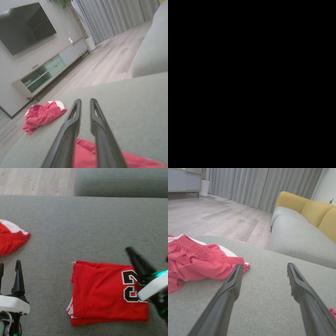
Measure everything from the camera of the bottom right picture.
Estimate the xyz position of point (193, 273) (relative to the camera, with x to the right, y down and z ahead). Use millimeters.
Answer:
(-109, 41, 224)

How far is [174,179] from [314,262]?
8.012ft

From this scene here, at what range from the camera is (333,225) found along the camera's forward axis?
1173mm

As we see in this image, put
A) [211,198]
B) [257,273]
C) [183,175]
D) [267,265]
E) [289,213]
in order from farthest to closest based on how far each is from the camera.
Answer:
[211,198]
[183,175]
[289,213]
[267,265]
[257,273]

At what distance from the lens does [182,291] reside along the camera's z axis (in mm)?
228

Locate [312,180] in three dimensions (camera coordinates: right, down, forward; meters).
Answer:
(1.703, -2.035, 3.092)

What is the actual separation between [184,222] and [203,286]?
1416 millimetres

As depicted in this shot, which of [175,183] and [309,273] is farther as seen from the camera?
[175,183]

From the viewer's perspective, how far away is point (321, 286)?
0.31 metres

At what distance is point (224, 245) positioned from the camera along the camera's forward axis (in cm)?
42.8

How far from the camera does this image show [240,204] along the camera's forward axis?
11.154 ft

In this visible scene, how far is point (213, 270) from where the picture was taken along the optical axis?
232 millimetres

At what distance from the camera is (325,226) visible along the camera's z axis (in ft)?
4.39

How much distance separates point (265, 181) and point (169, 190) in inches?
95.89

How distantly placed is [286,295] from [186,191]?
9.015 ft

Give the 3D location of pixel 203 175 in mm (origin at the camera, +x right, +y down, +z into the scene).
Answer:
(-1172, -1877, 2940)

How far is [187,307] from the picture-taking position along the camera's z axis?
20.3 centimetres

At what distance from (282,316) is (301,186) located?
387.4 centimetres

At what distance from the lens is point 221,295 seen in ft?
0.24

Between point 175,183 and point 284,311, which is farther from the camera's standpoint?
point 175,183

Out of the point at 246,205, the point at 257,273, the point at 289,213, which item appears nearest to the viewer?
the point at 257,273

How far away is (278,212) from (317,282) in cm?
168.7

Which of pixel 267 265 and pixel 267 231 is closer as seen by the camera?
pixel 267 265
